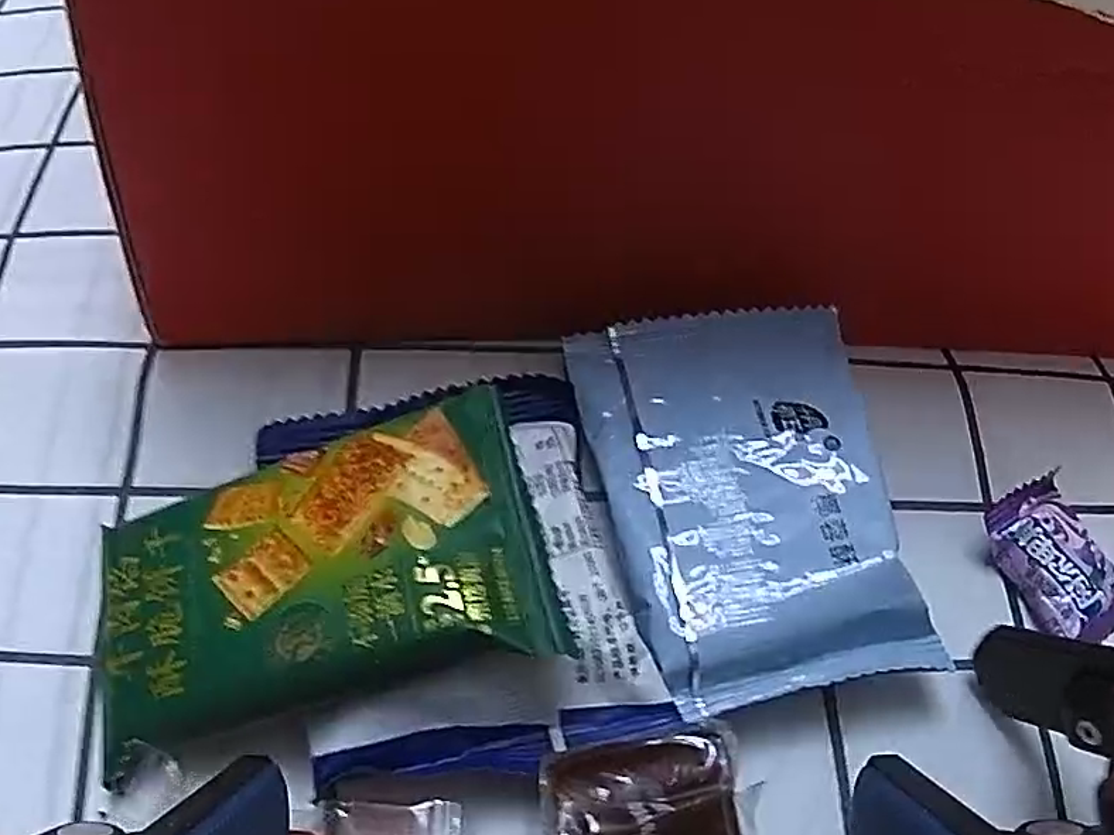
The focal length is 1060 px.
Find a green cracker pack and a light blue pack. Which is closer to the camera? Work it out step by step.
Green cracker pack: pixel (330, 582), depth ≈ 17.1 cm
Light blue pack: pixel (747, 512), depth ≈ 19.8 cm
Comparison: 17.1 < 19.8
Closer to the camera: green cracker pack
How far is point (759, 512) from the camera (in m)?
0.198
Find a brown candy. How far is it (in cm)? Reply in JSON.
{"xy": [648, 830], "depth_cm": 15.2}
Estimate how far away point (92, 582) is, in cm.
19.6
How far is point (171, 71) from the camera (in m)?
0.161
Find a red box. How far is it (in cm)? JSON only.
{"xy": [697, 144], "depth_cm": 18.4}
